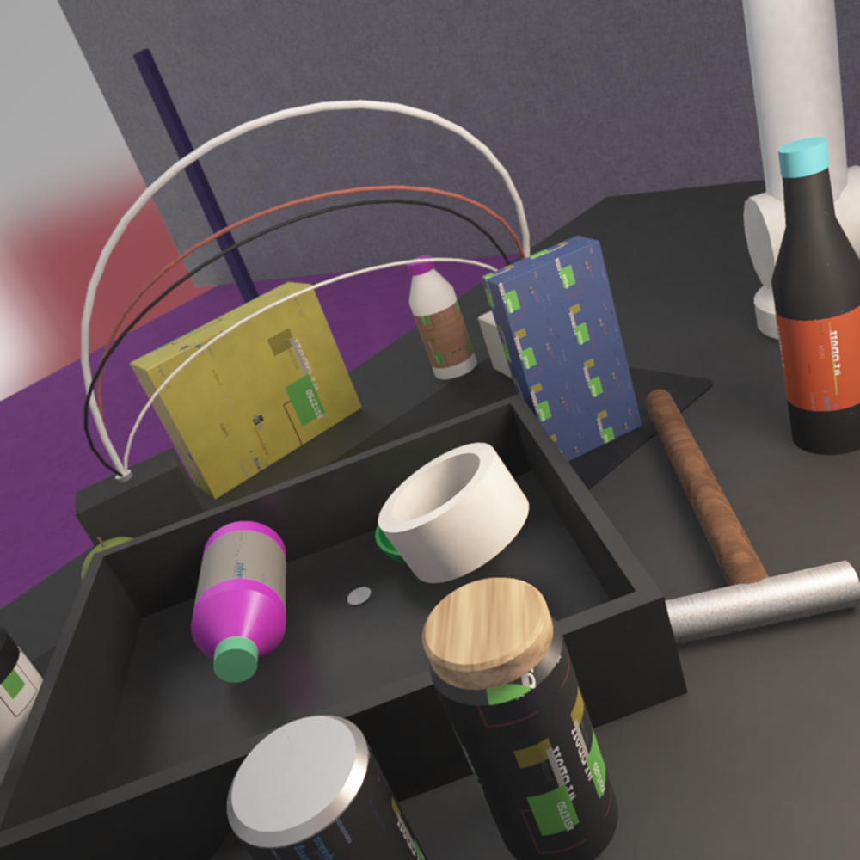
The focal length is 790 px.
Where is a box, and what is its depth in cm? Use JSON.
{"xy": [565, 344], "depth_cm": 67.7}
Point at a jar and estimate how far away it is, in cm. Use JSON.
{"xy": [521, 720], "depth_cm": 34.3}
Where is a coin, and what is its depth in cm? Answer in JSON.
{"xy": [359, 596], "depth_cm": 63.8}
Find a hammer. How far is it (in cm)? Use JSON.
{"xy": [736, 553], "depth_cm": 51.3}
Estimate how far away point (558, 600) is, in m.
0.56
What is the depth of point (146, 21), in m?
4.42
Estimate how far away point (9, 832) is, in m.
0.43
